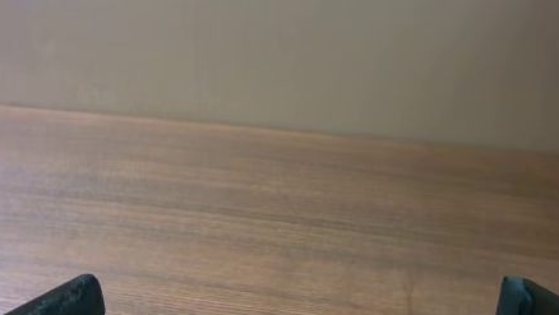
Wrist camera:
Of the two, the point at 352,24 and the point at 433,237, the farther is the point at 352,24.
The point at 106,203 lies at a distance from the point at 166,281 of about 14.4 cm.
The depth of the point at 166,281 is 35.8 cm.
From where the picture was taken, the point at 335,93 is about 60.9 cm away.
The depth of the point at 106,203 is 45.7 cm.
Along the camera's viewing axis, the point at 281,184 is 50.0 cm out.
